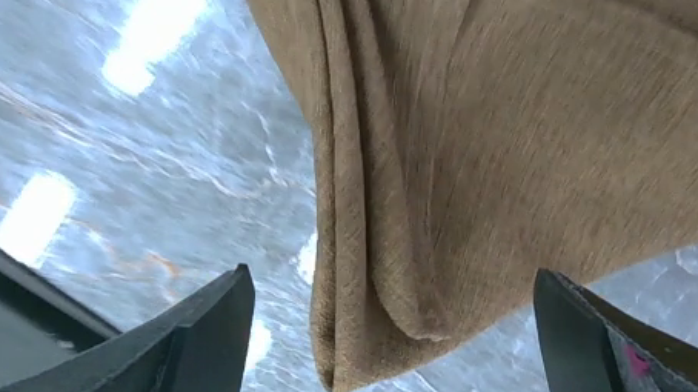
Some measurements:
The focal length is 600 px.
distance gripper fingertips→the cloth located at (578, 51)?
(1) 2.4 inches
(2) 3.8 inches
(2)
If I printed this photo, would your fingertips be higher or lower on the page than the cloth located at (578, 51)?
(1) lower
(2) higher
(1)
